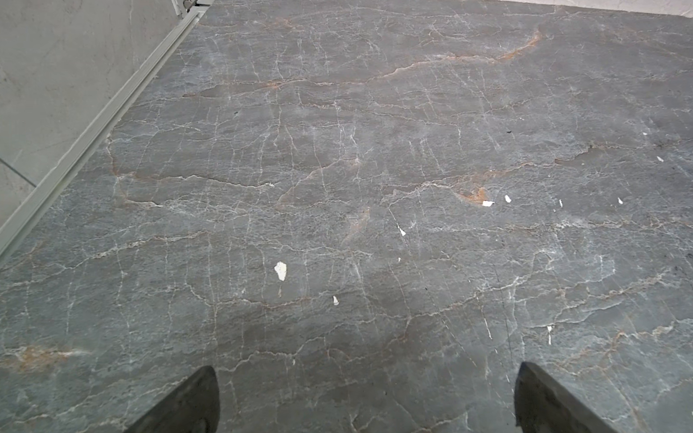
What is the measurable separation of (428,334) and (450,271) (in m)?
0.04

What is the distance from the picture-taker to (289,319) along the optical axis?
153mm

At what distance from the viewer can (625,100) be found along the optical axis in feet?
0.78

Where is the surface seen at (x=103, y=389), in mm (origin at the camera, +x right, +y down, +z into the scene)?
(-108, 72, 141)

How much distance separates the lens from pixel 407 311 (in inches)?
6.00

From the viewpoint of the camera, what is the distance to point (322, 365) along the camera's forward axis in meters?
0.14

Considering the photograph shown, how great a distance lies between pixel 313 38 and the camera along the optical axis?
0.30m

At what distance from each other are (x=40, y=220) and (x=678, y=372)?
1.159ft

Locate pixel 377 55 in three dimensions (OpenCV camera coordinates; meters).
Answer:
(0.031, -0.142, 0.284)

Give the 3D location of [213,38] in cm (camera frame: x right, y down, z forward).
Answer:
(-13.1, -16.6, 31.1)

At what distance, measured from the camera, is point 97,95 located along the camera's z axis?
0.30m

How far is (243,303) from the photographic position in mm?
159

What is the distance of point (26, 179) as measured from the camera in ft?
0.83

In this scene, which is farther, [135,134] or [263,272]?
[135,134]

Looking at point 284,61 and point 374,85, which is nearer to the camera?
point 374,85

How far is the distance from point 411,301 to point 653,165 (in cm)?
20.5

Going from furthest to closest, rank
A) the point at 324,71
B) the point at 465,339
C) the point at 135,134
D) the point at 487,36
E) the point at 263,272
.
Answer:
the point at 487,36
the point at 324,71
the point at 135,134
the point at 263,272
the point at 465,339

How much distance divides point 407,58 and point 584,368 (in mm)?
261

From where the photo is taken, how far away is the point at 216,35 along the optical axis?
0.31 metres

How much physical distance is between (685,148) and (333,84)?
27.6cm

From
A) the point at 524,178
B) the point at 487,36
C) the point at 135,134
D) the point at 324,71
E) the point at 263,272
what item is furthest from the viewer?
the point at 487,36

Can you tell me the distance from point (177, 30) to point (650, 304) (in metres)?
0.49

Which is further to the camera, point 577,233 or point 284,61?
point 284,61
